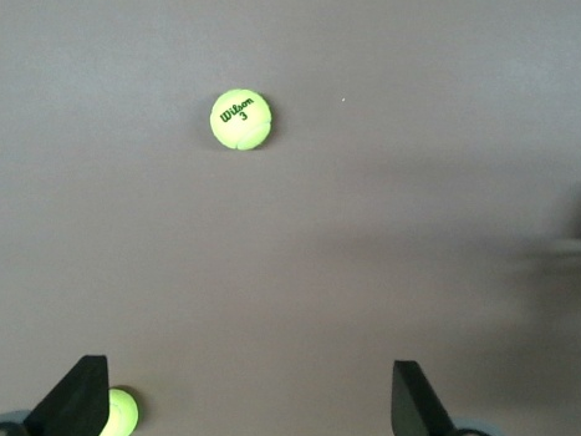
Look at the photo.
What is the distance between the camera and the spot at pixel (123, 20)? 56.0 cm
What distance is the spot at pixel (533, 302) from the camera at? 62.7 cm
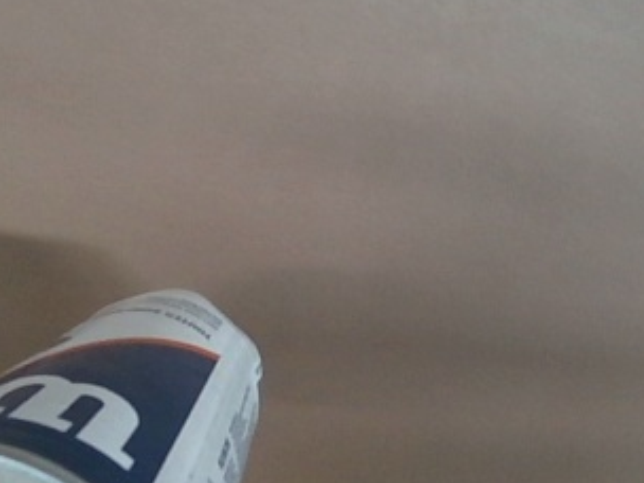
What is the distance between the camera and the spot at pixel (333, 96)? 40.5 cm
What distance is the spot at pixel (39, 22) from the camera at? 35.1 cm
